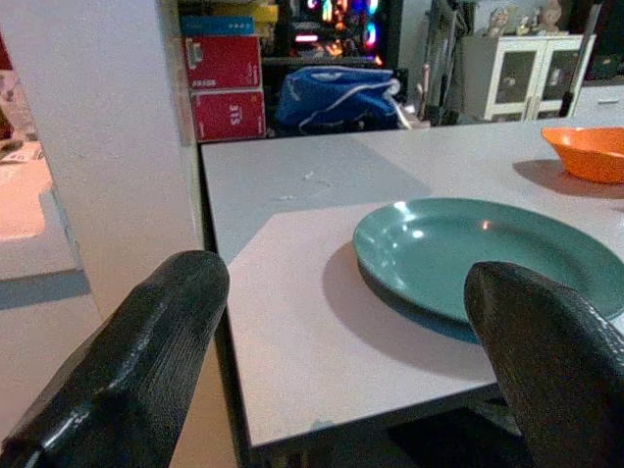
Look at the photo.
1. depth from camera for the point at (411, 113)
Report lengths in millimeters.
I'd say 964 millimeters.
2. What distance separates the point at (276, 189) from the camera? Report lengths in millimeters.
Approximately 552 millimeters.
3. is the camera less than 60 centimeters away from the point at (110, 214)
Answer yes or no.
yes
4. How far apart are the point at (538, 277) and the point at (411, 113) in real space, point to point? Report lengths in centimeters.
My estimate is 95.1 centimeters.
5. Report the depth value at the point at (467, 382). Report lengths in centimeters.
Approximately 24.6 centimeters.
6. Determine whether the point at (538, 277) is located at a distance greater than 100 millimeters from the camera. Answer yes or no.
no
